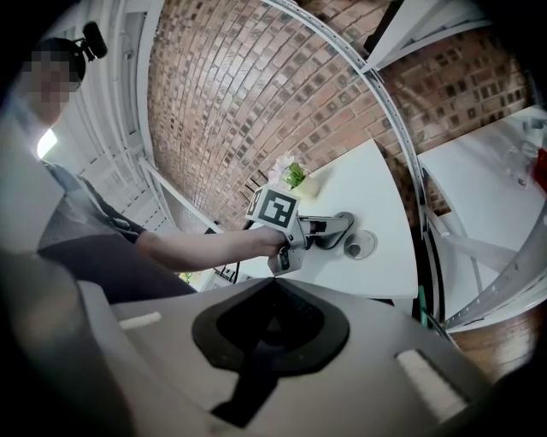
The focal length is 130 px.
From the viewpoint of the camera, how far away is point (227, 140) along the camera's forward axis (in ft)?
2.591

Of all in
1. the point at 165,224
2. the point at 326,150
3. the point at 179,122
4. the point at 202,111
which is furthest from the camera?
the point at 165,224

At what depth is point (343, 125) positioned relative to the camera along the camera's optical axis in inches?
18.56

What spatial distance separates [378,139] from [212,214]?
7.044 feet

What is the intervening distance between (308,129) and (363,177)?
390 millimetres

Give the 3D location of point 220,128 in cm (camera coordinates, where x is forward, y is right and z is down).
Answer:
(73.4, -37.8, -58.3)

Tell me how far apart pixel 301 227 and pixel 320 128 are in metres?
0.553

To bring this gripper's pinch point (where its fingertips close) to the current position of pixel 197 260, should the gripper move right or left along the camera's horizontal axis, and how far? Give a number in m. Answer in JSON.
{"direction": "left", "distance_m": 0.145}

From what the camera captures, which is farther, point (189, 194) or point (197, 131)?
point (189, 194)

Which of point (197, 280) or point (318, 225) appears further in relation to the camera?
point (197, 280)

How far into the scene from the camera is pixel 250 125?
25.55 inches

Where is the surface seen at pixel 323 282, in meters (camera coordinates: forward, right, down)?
(0.228, 0.092, 0.133)

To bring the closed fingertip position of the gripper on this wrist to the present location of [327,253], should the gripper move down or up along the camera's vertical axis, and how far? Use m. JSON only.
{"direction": "down", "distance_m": 0.035}

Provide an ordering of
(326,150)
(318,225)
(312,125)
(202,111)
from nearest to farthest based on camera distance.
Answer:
(318,225), (312,125), (326,150), (202,111)

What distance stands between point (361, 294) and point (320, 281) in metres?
0.086

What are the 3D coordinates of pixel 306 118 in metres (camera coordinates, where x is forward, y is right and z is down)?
(0.517, 0.139, -0.456)

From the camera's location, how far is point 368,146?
42.6 cm

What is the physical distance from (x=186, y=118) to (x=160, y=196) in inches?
124.20

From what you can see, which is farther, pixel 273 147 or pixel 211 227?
pixel 211 227

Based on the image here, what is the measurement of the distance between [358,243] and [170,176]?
2397 millimetres

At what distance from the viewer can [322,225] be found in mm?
234

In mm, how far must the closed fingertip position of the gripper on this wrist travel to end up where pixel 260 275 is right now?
347

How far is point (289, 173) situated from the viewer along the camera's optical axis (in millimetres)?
440

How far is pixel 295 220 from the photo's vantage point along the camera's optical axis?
0.219 meters

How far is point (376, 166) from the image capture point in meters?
0.318

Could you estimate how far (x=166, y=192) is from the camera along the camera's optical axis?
7.526 ft

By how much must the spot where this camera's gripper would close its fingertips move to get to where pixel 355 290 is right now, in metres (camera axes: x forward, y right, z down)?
(0.064, 0.133, 0.070)
